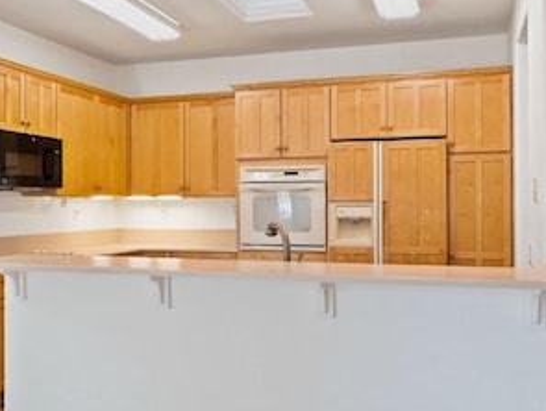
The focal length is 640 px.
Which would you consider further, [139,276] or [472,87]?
[472,87]

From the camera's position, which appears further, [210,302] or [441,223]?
[441,223]

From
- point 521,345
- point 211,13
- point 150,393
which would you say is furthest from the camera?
point 211,13

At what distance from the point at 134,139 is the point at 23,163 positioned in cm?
180

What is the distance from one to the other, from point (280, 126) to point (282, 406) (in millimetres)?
3598

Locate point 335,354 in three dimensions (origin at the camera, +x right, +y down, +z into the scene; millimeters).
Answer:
(226, 546, 2360)

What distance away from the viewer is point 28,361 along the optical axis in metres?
2.75

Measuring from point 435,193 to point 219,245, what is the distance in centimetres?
229

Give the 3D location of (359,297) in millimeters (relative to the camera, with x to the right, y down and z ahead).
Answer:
(310, 332, 2343)

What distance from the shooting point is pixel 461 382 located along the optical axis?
224 cm

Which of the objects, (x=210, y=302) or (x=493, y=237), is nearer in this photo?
(x=210, y=302)

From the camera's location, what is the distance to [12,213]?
17.1 feet

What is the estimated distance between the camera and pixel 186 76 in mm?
6578

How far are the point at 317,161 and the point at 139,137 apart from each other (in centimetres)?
197

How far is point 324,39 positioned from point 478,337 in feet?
13.3

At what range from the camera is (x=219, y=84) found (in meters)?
6.46

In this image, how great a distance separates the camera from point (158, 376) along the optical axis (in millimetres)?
2572

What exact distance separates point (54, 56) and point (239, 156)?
1920 millimetres

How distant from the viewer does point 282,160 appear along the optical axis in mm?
5684

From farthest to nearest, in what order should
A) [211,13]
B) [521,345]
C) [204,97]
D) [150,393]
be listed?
[204,97] > [211,13] > [150,393] > [521,345]

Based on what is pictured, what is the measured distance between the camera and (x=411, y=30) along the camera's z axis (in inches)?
219

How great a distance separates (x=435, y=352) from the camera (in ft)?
7.43

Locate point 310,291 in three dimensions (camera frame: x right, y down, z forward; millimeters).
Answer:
(133, 320, 2389)
